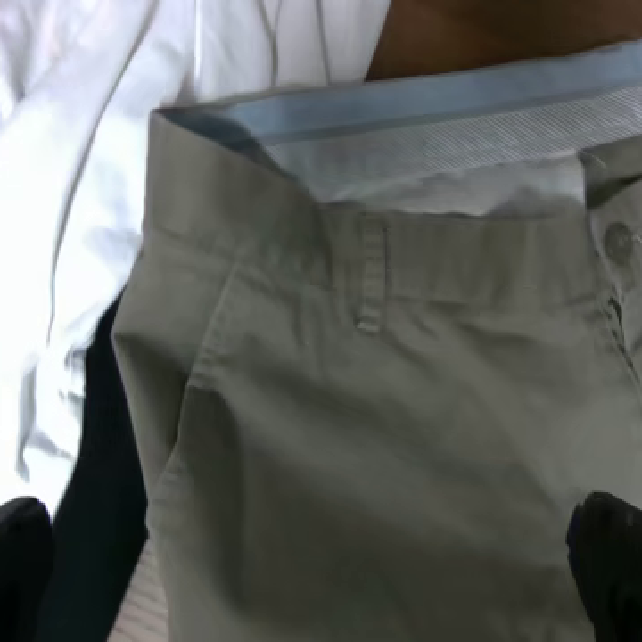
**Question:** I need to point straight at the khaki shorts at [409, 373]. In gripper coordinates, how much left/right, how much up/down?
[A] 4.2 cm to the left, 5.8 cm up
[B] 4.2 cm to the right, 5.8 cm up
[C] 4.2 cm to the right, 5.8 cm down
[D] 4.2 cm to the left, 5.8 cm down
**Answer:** C

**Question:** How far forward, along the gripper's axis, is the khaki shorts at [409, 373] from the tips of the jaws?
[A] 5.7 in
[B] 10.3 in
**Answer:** A

